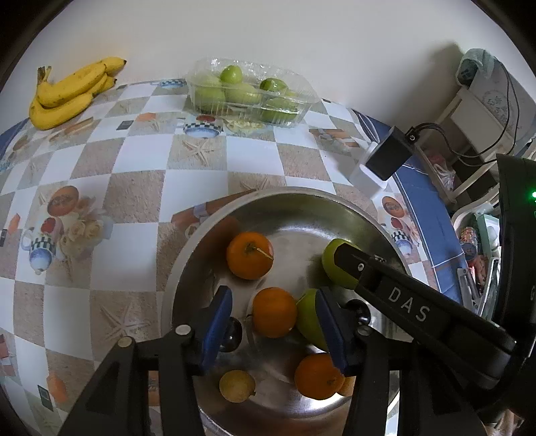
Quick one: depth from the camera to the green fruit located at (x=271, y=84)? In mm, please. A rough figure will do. Estimated at 281 mm.
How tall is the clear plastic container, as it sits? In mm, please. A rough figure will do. I'd say 54 mm.
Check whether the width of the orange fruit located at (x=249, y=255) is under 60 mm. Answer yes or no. yes
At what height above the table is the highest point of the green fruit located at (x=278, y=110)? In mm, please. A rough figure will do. Its top is 46 mm up.
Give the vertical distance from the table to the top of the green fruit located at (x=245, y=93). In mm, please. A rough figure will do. Its top is 54 mm up.
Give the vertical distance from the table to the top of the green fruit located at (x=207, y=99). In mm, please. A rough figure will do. Its top is 41 mm up.
